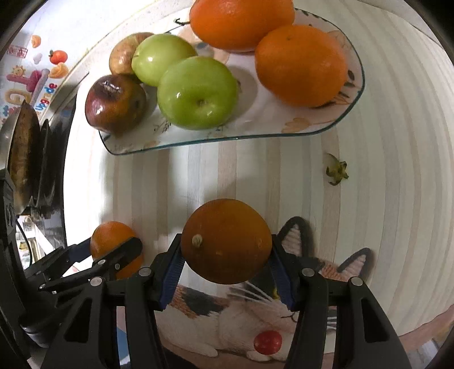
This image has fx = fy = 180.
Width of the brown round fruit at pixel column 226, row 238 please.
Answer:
around 4.9 centimeters
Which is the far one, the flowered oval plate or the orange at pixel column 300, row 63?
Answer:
the flowered oval plate
